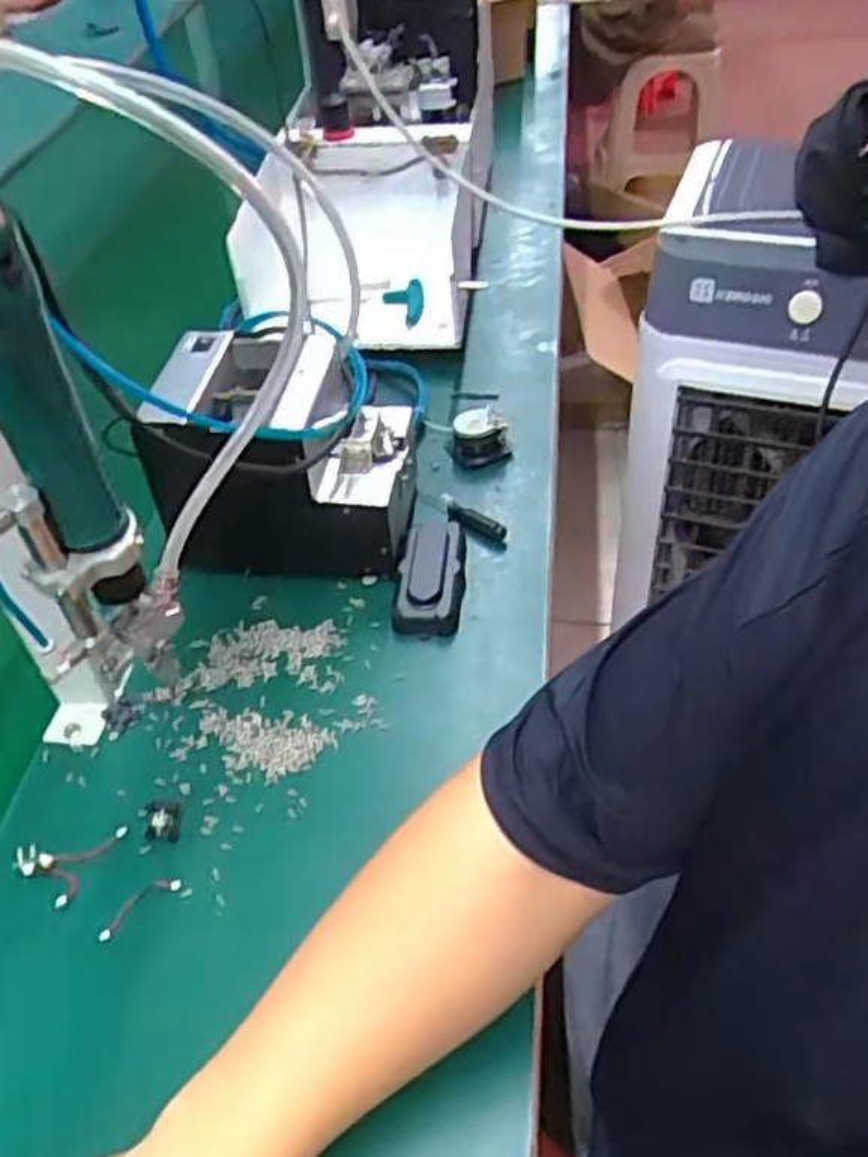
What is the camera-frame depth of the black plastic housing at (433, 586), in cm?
73.1
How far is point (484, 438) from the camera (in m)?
0.830
